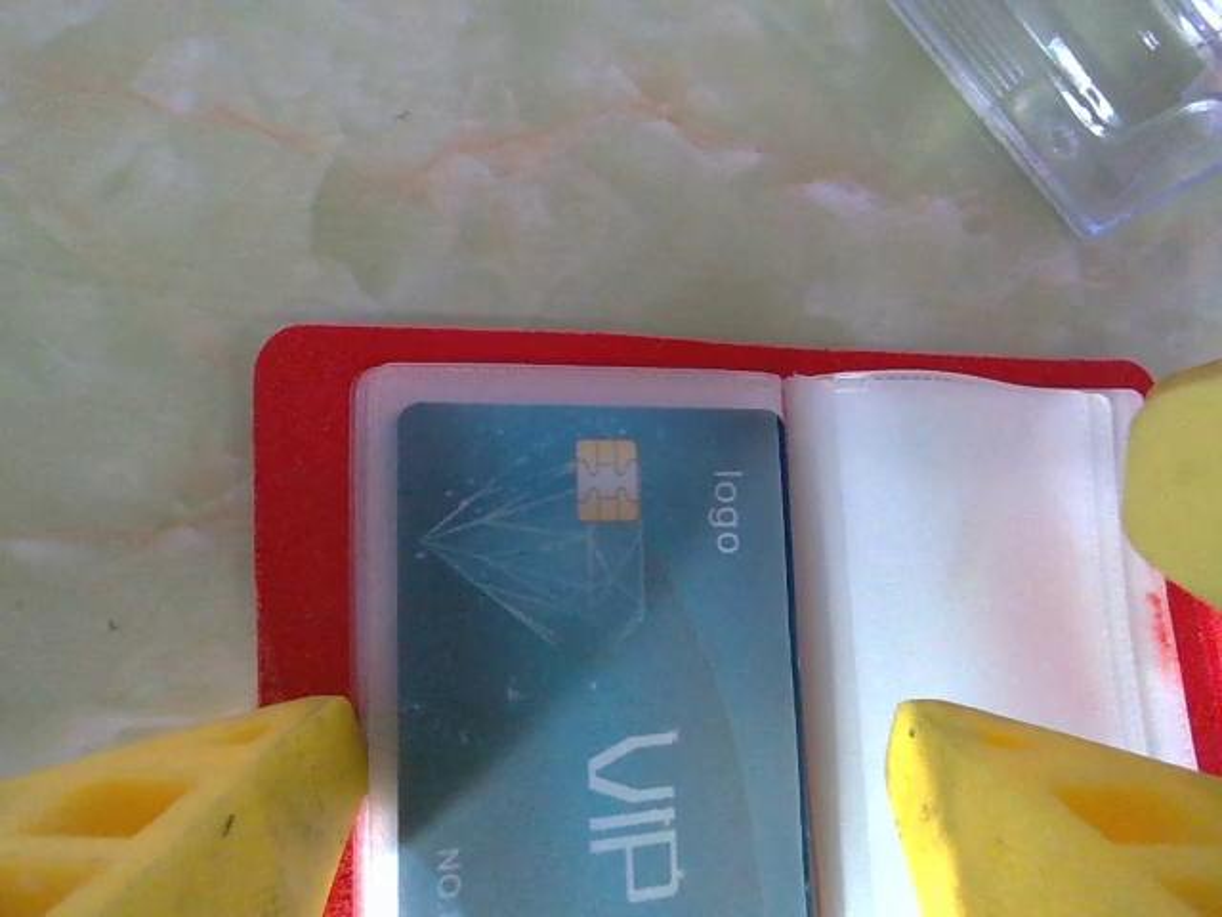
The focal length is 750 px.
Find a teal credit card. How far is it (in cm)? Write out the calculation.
Location: (600, 749)
Edge pixels: (400, 660), (793, 660)
Span in the image = 793 - 400 = 393 px
Actual span: about 5.5 cm
Distance from the camera = focal length * actual span / span in the image = 750 * 5.5 / 393 = 10.5 cm
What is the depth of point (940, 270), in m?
0.141
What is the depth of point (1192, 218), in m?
0.166
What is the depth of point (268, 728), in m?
0.079
